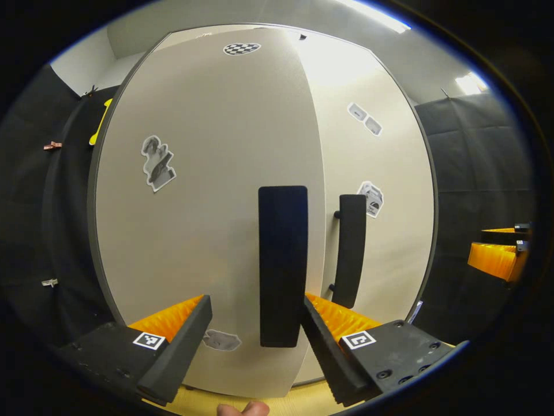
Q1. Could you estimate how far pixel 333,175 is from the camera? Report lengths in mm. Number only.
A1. 195

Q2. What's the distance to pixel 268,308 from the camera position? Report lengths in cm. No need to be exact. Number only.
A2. 10

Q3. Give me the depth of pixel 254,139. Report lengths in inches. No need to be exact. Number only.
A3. 5

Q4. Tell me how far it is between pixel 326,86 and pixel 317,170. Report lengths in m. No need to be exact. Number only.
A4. 0.18

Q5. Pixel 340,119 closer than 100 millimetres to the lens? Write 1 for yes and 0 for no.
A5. 0

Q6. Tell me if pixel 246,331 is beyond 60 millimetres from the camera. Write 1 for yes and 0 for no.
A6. 1

